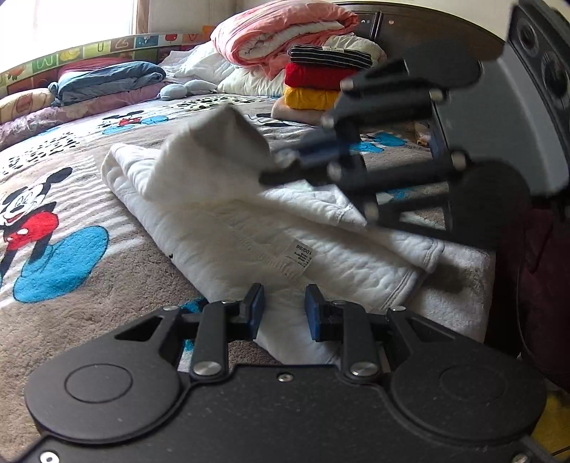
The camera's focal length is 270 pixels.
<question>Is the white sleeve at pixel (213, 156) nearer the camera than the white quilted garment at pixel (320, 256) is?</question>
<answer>yes</answer>
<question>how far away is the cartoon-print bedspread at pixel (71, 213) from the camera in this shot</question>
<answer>approximately 22.4cm</answer>
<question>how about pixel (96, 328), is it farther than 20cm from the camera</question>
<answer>no</answer>
